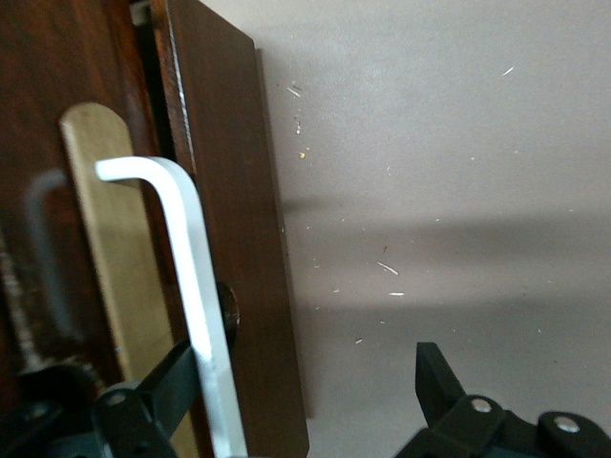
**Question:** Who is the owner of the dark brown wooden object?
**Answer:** The photo does not show who owns the dark brown wooden object, so I cannot tell.

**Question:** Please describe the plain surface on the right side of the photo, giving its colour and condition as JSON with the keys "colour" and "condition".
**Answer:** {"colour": "grey", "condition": "scattered with small bits of debris"}

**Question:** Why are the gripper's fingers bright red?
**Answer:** They are black, not red.

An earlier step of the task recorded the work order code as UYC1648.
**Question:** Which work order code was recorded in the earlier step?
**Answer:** The work order code recorded in the earlier step was UYC1648.

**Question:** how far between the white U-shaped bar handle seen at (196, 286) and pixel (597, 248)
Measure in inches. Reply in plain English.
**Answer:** The segment joining the white U-shaped bar handle seen at (196, 286) and pixel (597, 248) has a length of 9.8 inches.

